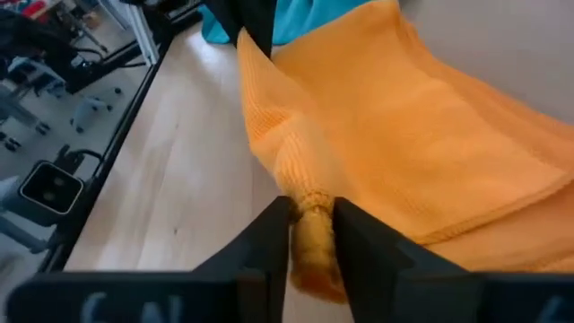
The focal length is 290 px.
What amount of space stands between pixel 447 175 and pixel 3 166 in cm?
364.3

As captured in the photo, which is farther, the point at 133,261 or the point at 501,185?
the point at 133,261

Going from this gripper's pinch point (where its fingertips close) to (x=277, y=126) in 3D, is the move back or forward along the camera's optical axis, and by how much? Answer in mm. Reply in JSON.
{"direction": "forward", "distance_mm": 33}

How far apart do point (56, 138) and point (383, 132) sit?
11.457 ft

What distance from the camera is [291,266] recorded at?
0.308 ft

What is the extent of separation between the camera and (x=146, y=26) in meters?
0.54

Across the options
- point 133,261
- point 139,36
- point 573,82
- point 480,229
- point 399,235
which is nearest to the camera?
point 399,235

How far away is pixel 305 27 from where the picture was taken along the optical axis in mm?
323

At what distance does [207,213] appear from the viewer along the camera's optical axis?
215mm

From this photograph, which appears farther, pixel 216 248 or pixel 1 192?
pixel 1 192

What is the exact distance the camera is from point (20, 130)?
2.73m

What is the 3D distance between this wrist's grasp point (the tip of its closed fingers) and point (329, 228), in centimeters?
1.4

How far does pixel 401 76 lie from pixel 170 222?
20.2 centimetres

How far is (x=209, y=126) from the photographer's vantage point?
0.30m

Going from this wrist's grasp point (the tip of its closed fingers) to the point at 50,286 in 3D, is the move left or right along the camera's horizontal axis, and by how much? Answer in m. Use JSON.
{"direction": "left", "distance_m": 0.039}

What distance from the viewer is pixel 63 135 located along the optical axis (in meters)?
2.81

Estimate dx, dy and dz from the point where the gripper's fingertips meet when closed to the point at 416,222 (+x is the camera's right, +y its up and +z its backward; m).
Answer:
(0.049, -0.010, -0.023)

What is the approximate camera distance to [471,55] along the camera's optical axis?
7.65 inches

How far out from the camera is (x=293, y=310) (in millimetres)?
142

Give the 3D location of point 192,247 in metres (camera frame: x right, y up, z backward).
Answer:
(-0.065, -0.060, -0.200)

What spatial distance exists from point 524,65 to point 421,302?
7.29 inches

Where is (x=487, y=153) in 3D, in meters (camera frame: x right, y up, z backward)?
(0.097, 0.003, -0.138)

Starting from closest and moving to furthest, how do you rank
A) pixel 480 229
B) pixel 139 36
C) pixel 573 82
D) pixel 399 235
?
pixel 399 235 < pixel 480 229 < pixel 573 82 < pixel 139 36

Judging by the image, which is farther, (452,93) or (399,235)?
(452,93)

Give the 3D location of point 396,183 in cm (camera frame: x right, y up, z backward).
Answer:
(5.7, -1.2, -15.1)

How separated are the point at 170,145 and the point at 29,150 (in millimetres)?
3319

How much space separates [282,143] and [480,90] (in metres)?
0.12
